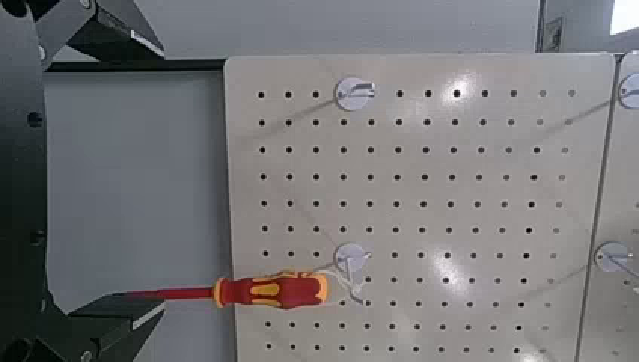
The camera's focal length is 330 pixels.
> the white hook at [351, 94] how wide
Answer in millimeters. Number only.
40
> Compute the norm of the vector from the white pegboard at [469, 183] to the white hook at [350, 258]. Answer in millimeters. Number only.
152
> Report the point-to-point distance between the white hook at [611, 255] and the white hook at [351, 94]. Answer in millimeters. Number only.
331
